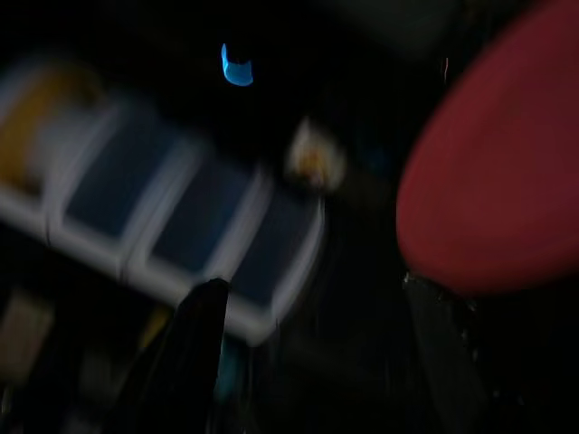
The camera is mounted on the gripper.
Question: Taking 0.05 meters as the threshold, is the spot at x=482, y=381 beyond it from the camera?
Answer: yes

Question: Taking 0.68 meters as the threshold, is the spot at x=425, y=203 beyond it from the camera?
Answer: no

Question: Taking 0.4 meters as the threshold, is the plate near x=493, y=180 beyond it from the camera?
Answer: no

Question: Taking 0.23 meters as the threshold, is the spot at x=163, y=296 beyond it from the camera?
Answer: yes

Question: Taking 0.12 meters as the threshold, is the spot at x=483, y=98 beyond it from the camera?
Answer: yes

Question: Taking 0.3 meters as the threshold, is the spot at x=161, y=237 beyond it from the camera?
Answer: yes

